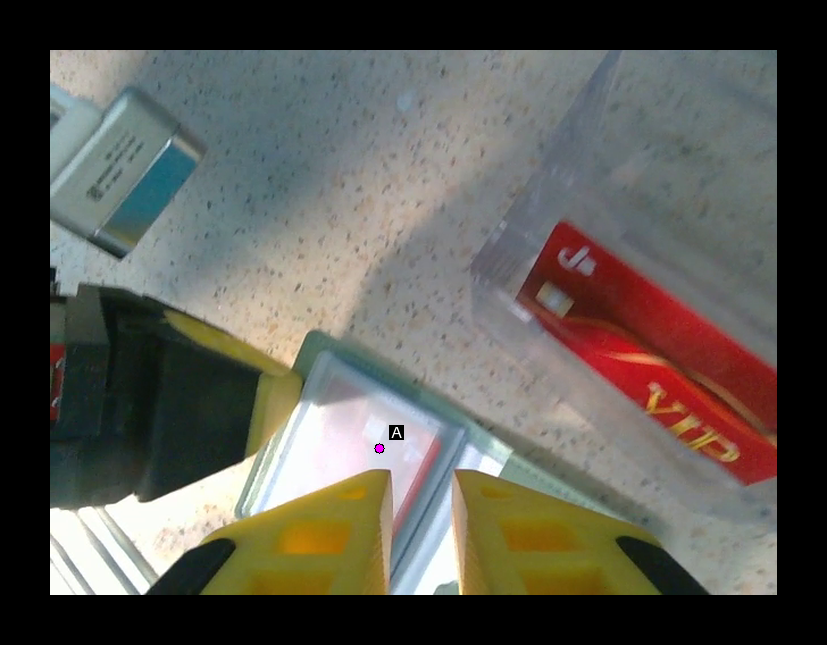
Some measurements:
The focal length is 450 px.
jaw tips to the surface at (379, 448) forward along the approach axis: 7.1 cm.
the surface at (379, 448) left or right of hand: Left.
